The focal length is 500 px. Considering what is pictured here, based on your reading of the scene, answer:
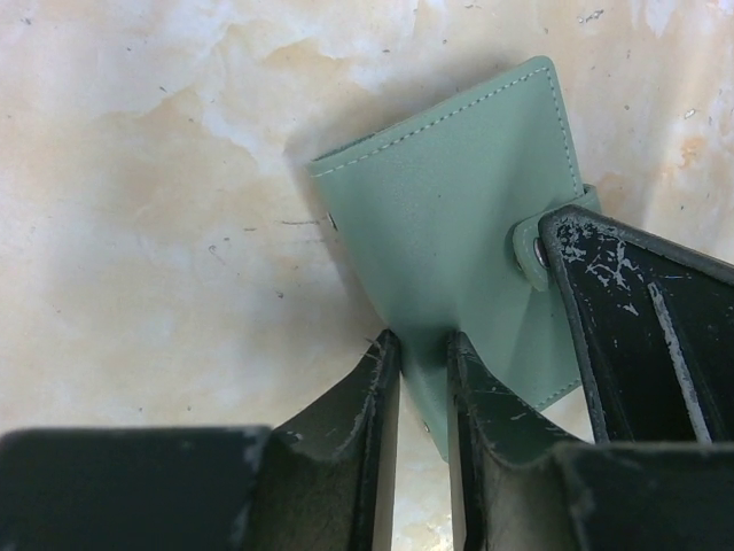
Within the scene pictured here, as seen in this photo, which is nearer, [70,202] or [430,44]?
[70,202]

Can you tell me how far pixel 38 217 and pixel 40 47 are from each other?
0.04 meters

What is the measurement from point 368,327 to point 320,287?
0.02 meters

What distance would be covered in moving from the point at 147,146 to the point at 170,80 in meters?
0.02

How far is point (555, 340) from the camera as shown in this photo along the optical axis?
0.519 feet

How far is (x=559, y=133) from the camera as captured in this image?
0.14 m

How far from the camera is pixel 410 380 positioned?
150 millimetres

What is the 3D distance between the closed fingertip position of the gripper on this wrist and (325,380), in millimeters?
31

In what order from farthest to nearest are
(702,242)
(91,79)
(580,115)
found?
(702,242) > (580,115) > (91,79)

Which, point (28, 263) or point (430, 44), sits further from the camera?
point (430, 44)

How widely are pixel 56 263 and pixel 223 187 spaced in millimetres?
40

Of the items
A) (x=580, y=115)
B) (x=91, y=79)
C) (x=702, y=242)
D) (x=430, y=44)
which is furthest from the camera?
(x=702, y=242)

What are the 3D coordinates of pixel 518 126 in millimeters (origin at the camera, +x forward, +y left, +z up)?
(133, -42, 41)

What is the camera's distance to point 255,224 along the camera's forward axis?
0.13m

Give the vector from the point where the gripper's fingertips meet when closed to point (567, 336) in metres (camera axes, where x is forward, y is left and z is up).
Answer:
(0.011, -0.051, -0.001)

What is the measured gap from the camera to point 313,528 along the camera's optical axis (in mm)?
46

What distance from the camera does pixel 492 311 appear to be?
0.15 meters

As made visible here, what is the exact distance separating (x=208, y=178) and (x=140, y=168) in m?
0.01

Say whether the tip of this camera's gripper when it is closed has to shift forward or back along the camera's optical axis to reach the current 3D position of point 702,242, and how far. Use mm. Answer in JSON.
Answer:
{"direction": "forward", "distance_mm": 51}

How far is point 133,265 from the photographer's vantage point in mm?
124

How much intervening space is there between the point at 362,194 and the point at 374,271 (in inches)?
0.83

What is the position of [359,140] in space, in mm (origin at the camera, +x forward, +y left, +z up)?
(128, 2, 34)

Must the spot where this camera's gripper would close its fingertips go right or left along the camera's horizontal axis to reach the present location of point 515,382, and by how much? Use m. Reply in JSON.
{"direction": "right", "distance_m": 0.033}

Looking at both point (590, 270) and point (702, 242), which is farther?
point (702, 242)

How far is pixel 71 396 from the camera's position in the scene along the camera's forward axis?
12.6cm

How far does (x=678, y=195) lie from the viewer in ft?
0.61

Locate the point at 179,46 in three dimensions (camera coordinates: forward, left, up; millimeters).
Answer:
(117, 42, 52)
